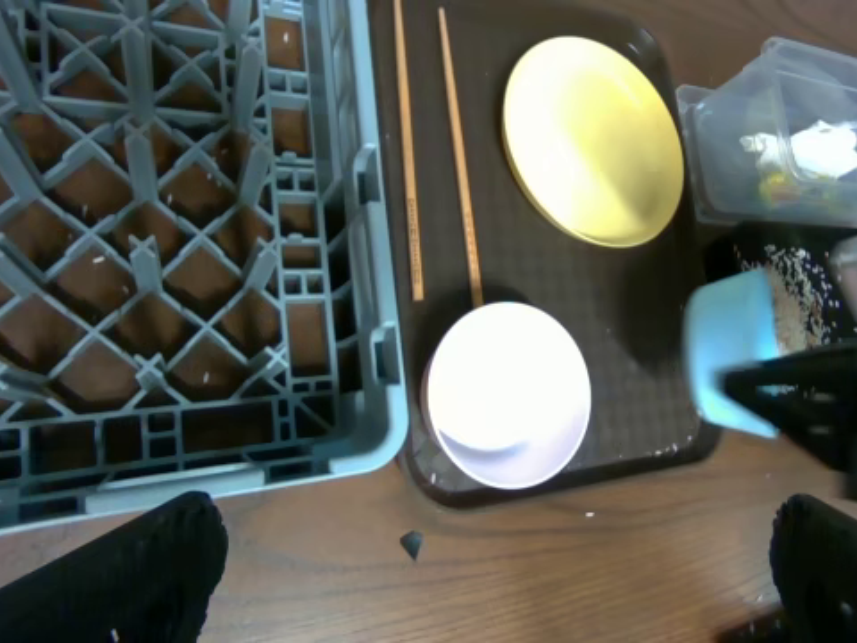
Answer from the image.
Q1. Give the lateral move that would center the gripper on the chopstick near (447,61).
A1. Left by 33mm

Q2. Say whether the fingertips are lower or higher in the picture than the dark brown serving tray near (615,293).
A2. Lower

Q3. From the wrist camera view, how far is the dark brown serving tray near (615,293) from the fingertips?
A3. Roughly 413mm

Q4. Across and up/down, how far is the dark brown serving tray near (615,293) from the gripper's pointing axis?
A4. Right by 106mm and down by 122mm

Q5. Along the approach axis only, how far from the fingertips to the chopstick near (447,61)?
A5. Roughly 421mm

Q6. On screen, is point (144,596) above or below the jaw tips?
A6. Below

